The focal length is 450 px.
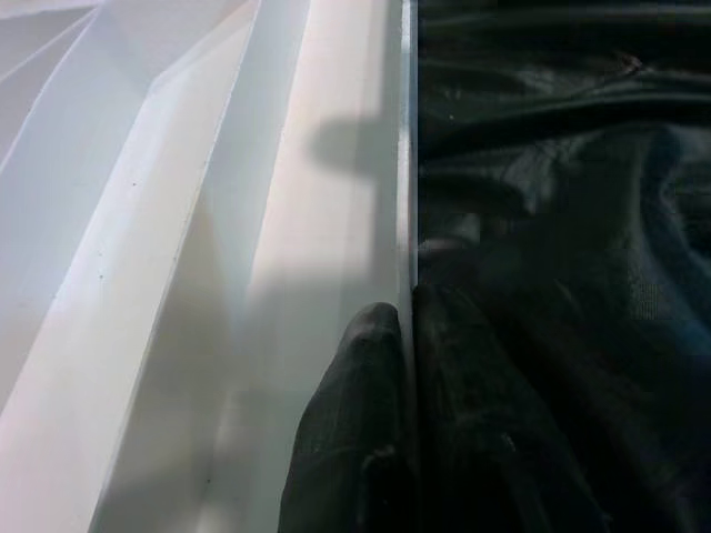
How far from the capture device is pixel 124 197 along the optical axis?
20.8 centimetres

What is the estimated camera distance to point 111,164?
218 mm

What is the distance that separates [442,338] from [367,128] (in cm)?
12.4

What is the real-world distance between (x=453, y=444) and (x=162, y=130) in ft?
0.72

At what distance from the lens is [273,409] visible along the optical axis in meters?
0.12

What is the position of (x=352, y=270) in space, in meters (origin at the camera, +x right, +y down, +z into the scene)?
(-0.003, 0.002, 0.145)

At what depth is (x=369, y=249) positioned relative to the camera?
14.6 centimetres

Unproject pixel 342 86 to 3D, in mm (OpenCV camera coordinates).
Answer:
(-8, -79, 200)

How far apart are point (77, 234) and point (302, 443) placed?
0.19 m

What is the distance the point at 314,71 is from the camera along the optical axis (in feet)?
0.69

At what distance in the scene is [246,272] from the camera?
155 mm

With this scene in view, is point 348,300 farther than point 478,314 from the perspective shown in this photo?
Yes

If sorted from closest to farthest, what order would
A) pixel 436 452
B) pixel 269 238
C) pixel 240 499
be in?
pixel 436 452 → pixel 240 499 → pixel 269 238

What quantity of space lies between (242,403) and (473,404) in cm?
8.5

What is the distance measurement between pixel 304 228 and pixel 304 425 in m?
0.10

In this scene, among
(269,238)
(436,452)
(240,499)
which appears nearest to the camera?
(436,452)

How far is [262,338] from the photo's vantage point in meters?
0.14

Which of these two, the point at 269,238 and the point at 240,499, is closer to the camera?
the point at 240,499

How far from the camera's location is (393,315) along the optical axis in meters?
0.08

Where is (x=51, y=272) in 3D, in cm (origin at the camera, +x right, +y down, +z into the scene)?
(-13.2, 0.4, 19.0)

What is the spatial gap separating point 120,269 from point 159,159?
0.06 metres

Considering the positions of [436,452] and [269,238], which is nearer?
[436,452]

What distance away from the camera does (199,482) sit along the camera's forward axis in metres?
0.12
